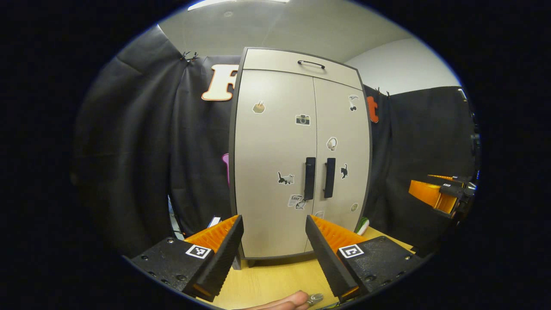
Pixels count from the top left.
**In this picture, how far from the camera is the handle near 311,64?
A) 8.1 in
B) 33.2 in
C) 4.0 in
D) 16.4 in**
D

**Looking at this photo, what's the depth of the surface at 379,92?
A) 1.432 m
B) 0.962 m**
B

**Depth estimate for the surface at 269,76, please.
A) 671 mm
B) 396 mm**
B

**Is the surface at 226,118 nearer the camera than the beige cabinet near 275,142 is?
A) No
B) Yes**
A

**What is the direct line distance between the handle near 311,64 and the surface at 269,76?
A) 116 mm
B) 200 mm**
B

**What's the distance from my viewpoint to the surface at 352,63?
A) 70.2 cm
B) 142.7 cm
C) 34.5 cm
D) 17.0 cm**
B

